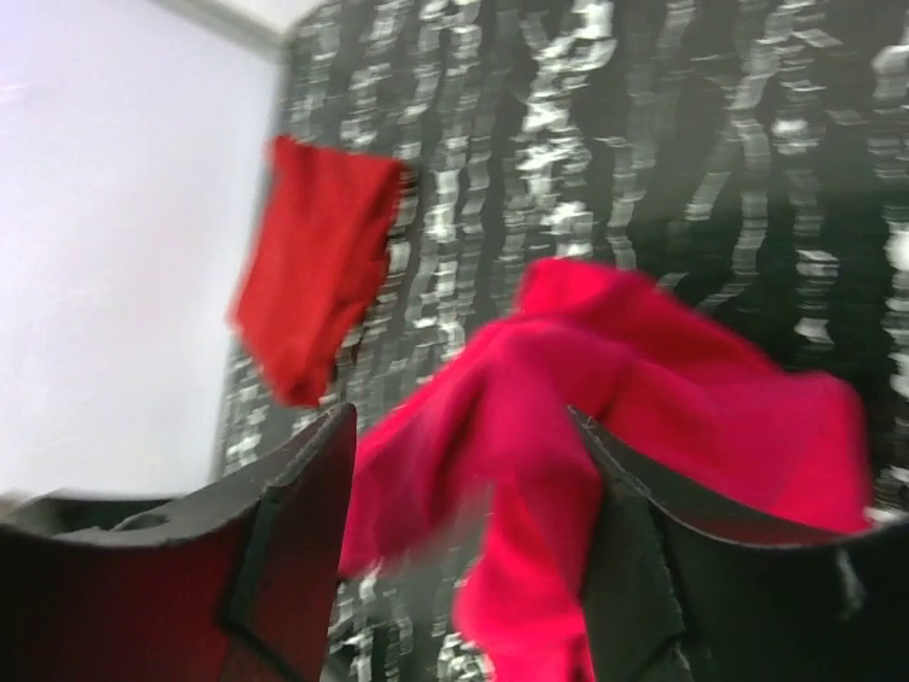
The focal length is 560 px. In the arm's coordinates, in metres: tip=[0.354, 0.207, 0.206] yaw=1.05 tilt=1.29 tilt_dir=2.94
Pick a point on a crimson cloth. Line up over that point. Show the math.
Crimson cloth: at (317, 270)
Where the gripper would land: (691, 451)
Offset right in the picture ≈ -0.351 m
Offset up in the picture ≈ 0.200 m
Picture right, in the arm's axes = (cos(yaw), sin(yaw)) = (cos(1.05), sin(1.05)) = (0.498, 0.867)
Picture up, in the arm's axes = (-sin(yaw), cos(yaw)) = (-0.867, 0.498)
Move = offset right × picture right + offset up × picture up = -0.351 × (0.498, 0.867) + 0.200 × (-0.867, 0.498) = (-0.348, -0.205) m
Target = tip + move = (0.354, 0.207) + (-0.348, -0.205) = (0.006, 0.002) m
Length of the move = √((-0.348)² + (-0.205)²) = 0.404 m
Already lined up (within 0.02 m)? 0.404 ≥ 0.02, so no
